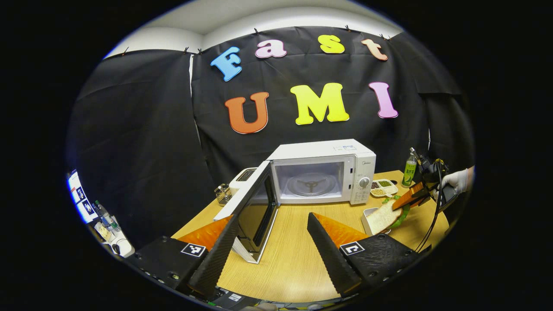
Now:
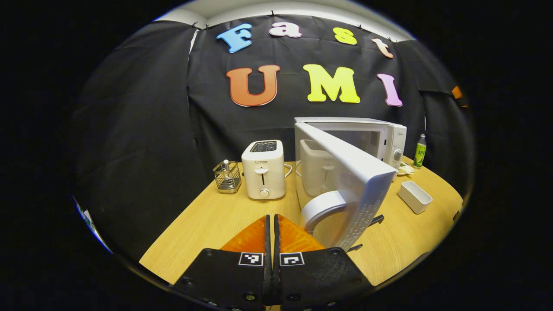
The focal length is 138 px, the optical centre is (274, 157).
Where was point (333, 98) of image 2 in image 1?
[321, 119]
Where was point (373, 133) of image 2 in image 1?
[339, 163]
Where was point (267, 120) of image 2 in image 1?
[261, 145]
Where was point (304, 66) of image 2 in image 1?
[291, 89]
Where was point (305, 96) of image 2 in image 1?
[294, 120]
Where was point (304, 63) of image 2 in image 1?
[291, 85]
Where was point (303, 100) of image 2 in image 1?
[292, 124]
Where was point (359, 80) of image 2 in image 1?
[348, 94]
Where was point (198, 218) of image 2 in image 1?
[203, 221]
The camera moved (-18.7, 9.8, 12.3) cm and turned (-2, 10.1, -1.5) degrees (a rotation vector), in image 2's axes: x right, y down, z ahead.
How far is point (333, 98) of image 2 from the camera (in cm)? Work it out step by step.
In image 1: (321, 119)
Lens distortion: too large to triangulate
Depth by eye ≈ 67.5 cm
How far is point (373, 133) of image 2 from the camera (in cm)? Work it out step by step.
In image 1: (339, 163)
Lens distortion: too large to triangulate
Depth by eye ≈ 38.9 cm
